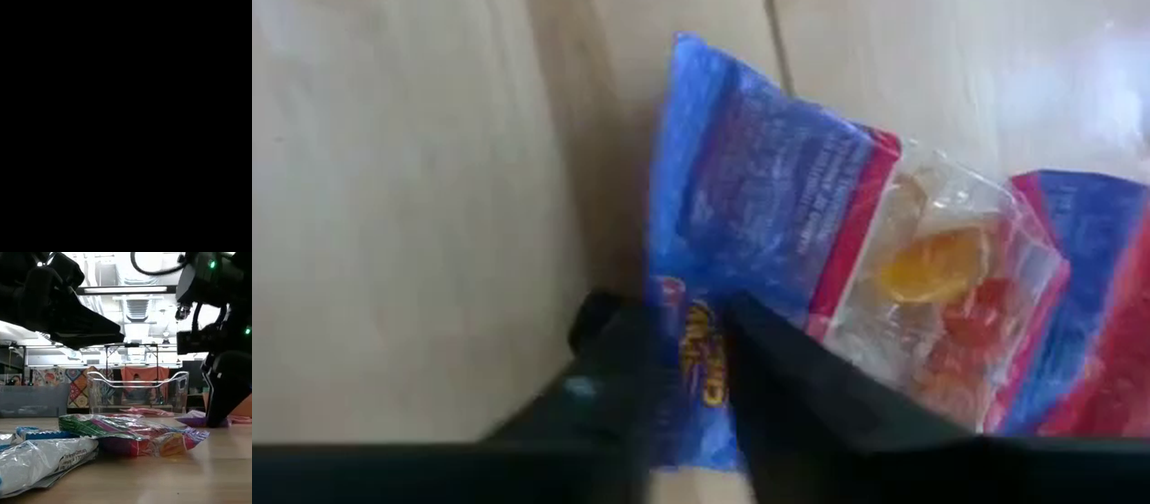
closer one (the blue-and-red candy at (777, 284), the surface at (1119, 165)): the blue-and-red candy at (777, 284)
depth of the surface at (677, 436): 0.097 metres
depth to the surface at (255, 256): 0.091 metres
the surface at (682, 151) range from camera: 0.095 metres
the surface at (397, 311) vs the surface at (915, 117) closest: the surface at (397, 311)
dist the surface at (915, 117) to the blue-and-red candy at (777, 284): 0.049 metres
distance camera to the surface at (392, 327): 0.097 metres
